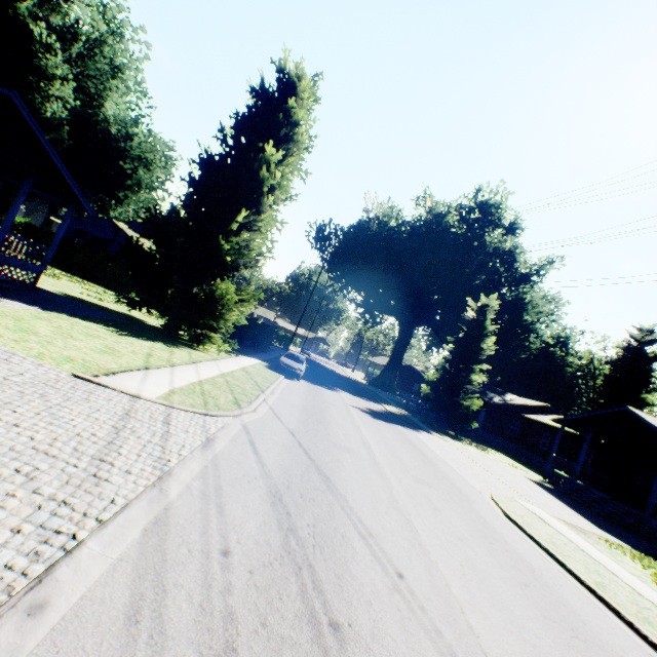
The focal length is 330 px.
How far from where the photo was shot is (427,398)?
31297 millimetres

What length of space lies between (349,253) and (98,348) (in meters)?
50.0

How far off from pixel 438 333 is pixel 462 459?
4508cm

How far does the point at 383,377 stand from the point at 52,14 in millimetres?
55569

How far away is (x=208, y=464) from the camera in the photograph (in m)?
5.73

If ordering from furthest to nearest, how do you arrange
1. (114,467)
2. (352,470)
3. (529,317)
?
(529,317), (352,470), (114,467)

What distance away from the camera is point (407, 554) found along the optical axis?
18.2ft

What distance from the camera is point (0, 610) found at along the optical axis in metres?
2.36

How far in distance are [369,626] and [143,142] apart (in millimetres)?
31953

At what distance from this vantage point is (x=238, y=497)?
16.8ft

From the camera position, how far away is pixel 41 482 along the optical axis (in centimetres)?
368

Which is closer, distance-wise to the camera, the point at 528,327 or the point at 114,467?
the point at 114,467

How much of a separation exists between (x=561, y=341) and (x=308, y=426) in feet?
218

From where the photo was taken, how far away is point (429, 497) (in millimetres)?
9164

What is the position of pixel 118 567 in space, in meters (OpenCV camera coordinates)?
(-1.98, 2.25, 3.10)

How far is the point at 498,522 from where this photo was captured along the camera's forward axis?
9.60m

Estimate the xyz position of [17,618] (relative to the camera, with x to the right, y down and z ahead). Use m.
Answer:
(-2.22, 2.08, 2.35)

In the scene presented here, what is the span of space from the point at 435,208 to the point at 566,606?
59.3 meters

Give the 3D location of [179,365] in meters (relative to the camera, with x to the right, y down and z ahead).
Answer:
(-5.40, 1.36, 11.88)

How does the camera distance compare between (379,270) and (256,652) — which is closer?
(256,652)

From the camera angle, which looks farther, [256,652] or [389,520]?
[389,520]

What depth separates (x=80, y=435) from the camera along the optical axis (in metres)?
4.91

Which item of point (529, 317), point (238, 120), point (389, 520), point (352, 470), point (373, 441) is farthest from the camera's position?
point (529, 317)
